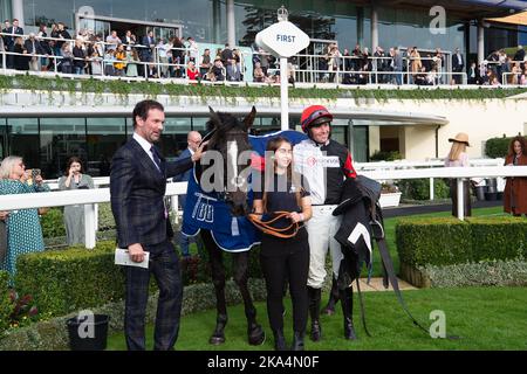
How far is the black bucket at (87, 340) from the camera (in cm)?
412.1
